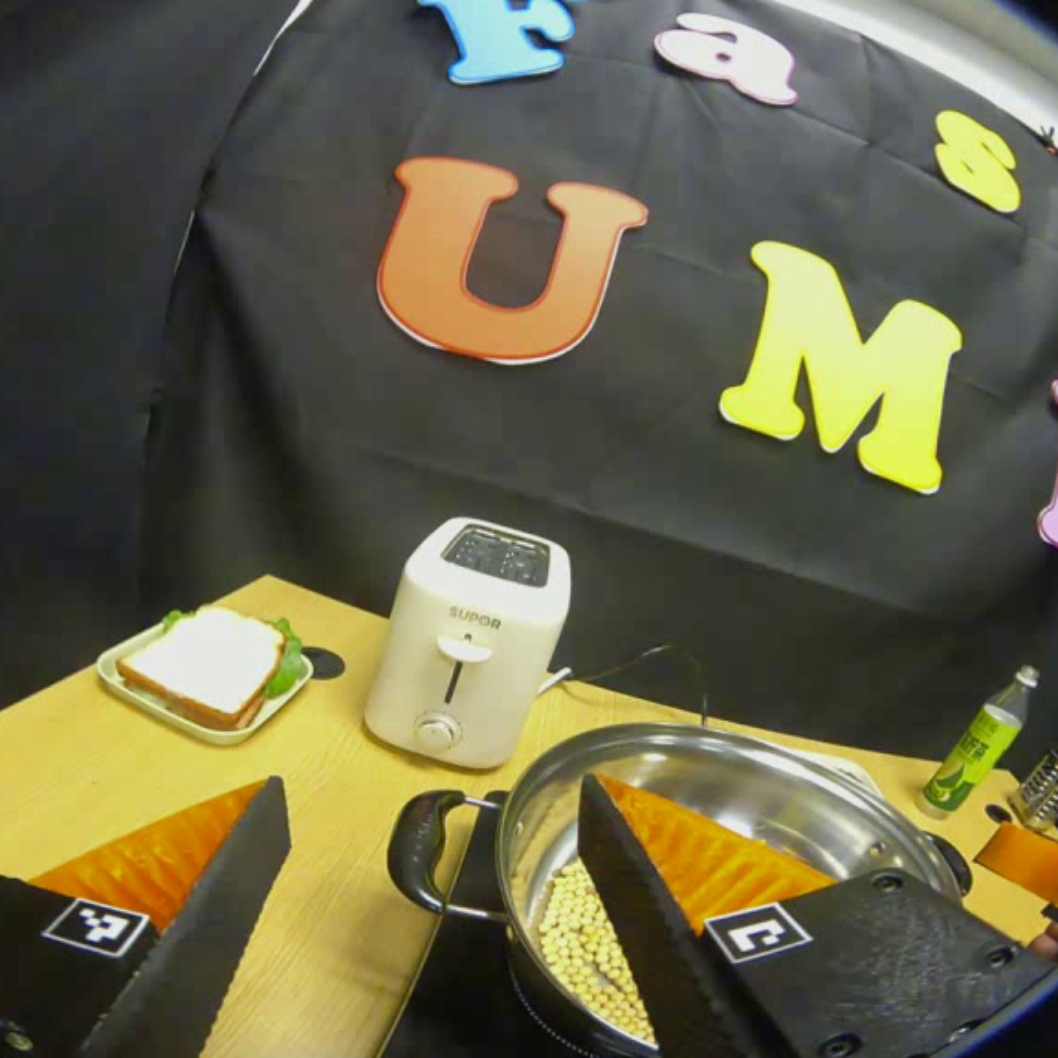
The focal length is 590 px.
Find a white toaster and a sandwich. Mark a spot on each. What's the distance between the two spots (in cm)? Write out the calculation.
White toaster: at (486, 574), depth: about 41.1 cm
Sandwich: at (217, 662), depth: about 39.8 cm
Offset across the image: about 21.0 cm
Depth offset = 41.1 - 39.8 = 1.3 cm
Straight-line distance = sqrt(offset across the image^2 + depth offset^2) = sqrt(21.0^2 + 1.3^2) = 21.0 cm
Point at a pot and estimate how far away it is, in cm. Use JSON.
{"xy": [699, 776], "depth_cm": 27.9}
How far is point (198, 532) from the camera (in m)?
0.72
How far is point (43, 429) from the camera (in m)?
0.54
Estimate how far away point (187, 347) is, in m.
0.66
